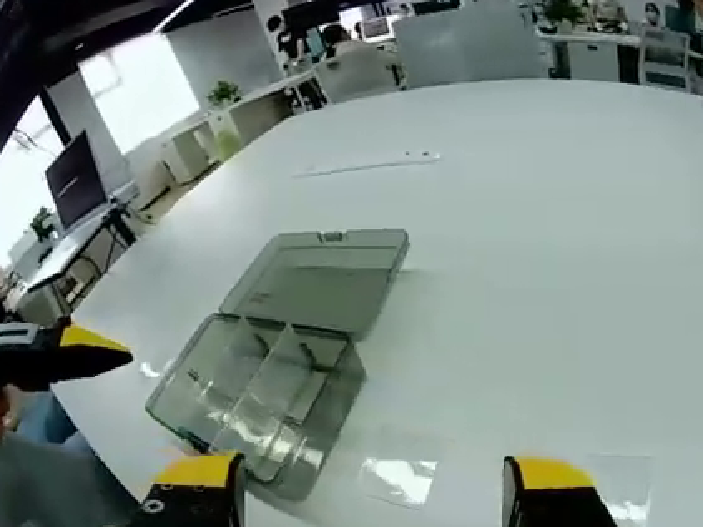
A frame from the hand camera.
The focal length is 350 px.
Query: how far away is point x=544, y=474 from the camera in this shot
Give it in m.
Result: Somewhere near 0.073 metres.
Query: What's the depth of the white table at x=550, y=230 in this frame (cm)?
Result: About 32.2 centimetres.
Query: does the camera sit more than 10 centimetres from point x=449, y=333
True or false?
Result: True.
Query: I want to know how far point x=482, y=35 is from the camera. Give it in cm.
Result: That's 97.4 centimetres.
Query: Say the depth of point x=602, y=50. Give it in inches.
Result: Approximately 67.7 inches.
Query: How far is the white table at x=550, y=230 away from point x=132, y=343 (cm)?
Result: roughly 55.8 centimetres
